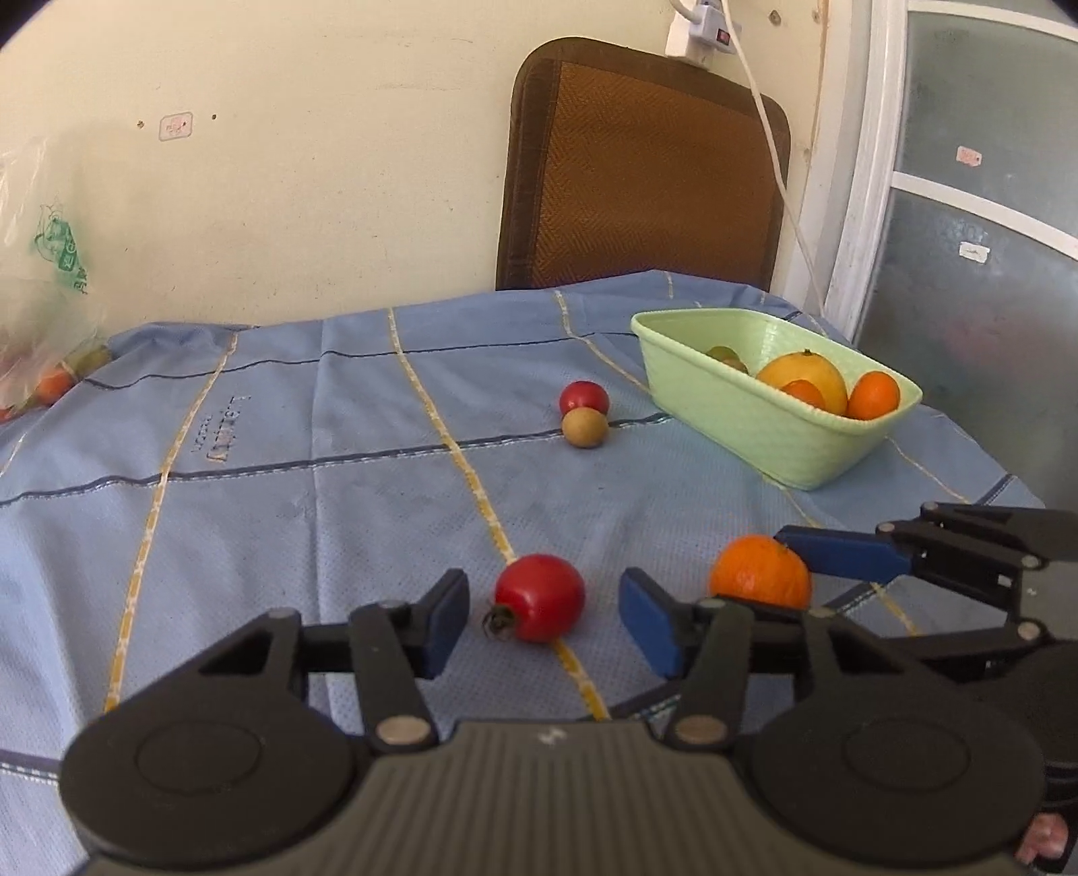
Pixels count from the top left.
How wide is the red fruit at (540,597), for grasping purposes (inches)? About 1.0 inches.
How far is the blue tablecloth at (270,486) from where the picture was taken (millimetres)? About 211 millimetres.
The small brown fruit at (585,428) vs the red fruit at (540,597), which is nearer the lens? The red fruit.
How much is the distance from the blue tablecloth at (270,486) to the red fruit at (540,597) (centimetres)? About 14.7 centimetres.
